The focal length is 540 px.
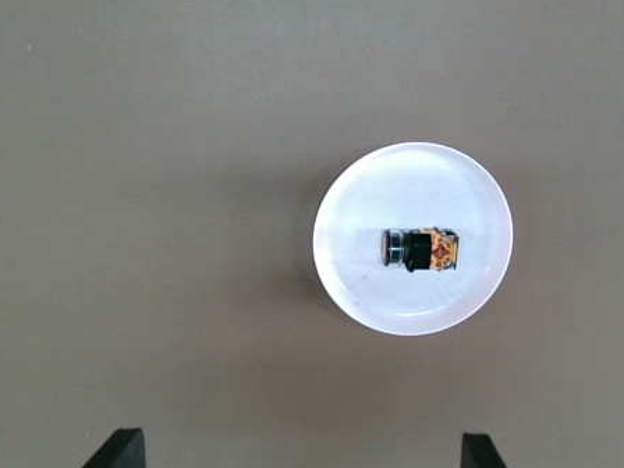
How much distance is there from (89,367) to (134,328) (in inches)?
2.57

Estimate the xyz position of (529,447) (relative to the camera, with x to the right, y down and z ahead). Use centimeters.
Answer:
(23.4, 23.0, 55.8)

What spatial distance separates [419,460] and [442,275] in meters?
0.210

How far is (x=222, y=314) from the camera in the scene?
53.6 cm

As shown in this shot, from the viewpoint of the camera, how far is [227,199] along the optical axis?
0.509 metres

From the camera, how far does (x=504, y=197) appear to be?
1.576 feet

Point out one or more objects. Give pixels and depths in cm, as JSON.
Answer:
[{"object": "switch", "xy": [422, 251], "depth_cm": 48.3}]

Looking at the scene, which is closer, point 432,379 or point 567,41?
point 567,41

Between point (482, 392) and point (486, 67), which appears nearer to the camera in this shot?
point (486, 67)

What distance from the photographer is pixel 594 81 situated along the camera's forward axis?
470 millimetres

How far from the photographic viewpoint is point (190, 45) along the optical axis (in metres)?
0.477

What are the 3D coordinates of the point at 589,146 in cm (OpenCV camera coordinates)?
(25.7, -8.1, 48.4)

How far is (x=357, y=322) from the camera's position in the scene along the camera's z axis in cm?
53.3

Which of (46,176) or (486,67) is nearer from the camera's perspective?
(486,67)

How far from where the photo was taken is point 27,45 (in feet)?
1.585

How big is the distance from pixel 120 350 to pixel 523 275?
1.336 feet

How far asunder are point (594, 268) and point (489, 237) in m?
0.111

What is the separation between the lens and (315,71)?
1.570ft
